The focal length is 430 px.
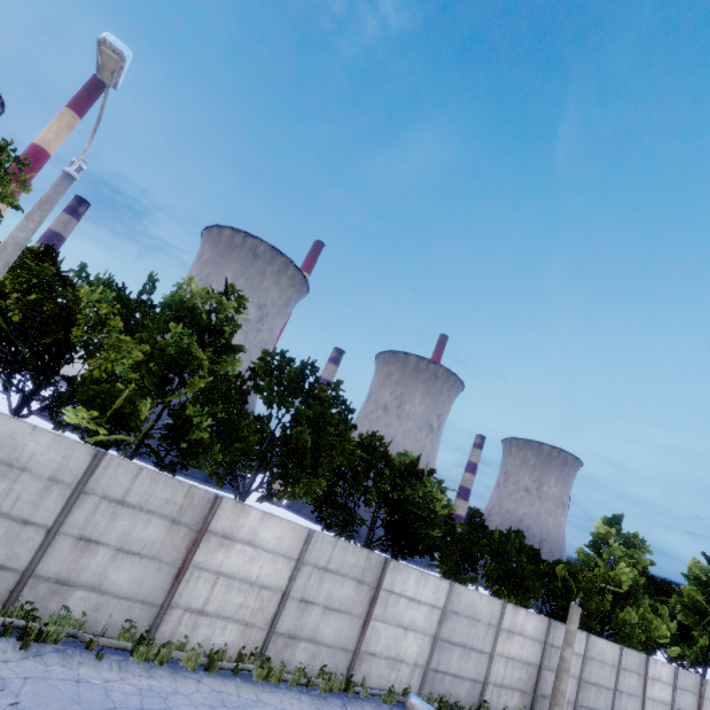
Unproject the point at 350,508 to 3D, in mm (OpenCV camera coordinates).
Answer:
(-178, 7111, 19610)

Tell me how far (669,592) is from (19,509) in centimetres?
4764

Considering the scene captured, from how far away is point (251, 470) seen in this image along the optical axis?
1841 cm

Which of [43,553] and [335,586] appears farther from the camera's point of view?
[335,586]

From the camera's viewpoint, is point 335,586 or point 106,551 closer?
point 106,551

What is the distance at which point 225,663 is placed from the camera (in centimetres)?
1073

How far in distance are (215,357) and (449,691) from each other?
14240 millimetres

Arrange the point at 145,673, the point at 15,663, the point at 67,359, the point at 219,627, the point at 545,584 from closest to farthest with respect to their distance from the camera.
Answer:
the point at 15,663, the point at 145,673, the point at 219,627, the point at 67,359, the point at 545,584

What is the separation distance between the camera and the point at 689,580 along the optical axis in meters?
31.9

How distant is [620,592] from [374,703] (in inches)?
741

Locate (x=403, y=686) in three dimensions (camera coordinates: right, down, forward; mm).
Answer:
(1614, 10823, 13698)

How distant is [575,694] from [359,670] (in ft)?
37.7

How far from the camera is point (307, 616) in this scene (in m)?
12.4

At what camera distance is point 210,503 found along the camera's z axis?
1129 cm

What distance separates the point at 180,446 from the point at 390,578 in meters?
8.16

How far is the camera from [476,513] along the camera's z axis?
75.8 feet

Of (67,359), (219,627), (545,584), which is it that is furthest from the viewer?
(545,584)

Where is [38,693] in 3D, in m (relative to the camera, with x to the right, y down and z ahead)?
(-5.34, 5.74, 7.34)

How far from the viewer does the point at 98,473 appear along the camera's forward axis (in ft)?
33.4

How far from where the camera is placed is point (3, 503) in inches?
367

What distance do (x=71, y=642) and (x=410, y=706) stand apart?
9524 mm

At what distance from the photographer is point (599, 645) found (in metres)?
18.9

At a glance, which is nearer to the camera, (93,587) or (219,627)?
(93,587)
